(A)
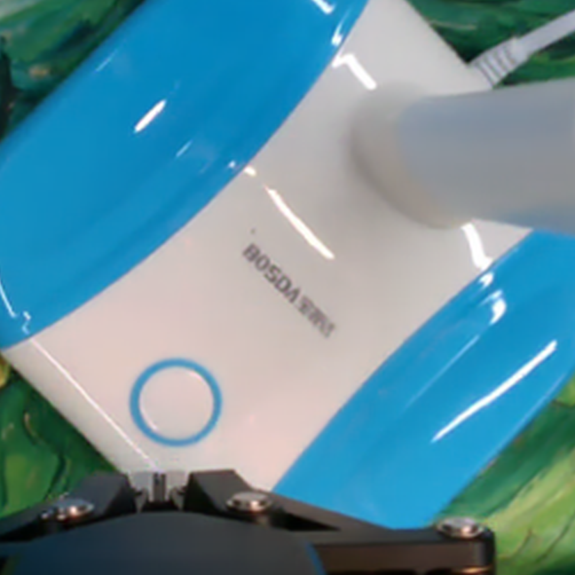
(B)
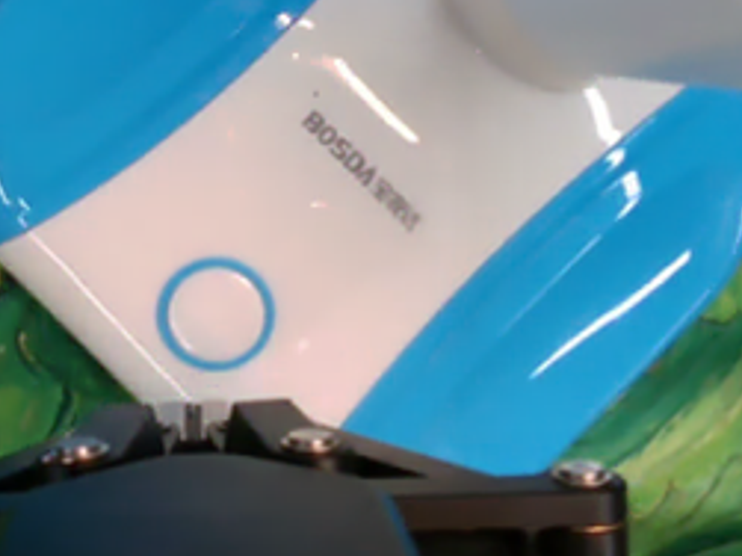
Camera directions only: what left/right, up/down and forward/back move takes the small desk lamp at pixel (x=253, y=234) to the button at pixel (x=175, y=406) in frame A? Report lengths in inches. 0.9 inches to the left; 2.0 inches down; 0.1 inches forward
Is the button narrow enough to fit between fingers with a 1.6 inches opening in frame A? yes
